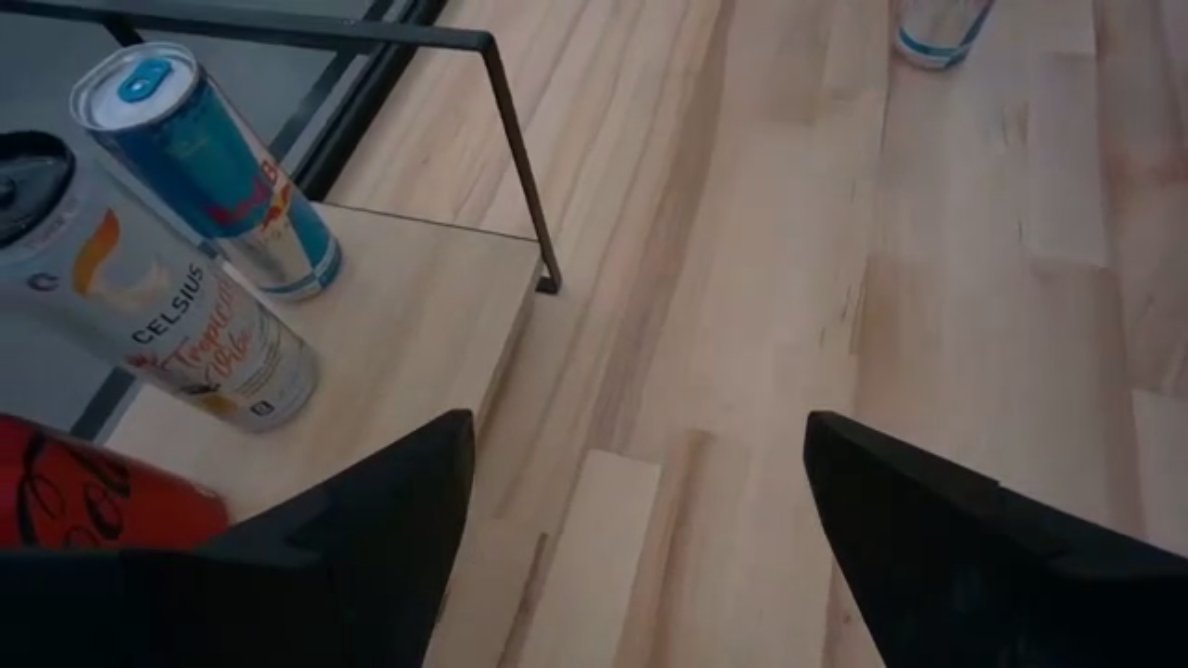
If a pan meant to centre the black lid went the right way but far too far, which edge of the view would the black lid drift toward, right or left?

right

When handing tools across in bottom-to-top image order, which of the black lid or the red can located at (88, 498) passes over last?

the black lid

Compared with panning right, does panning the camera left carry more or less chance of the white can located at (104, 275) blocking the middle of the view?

more

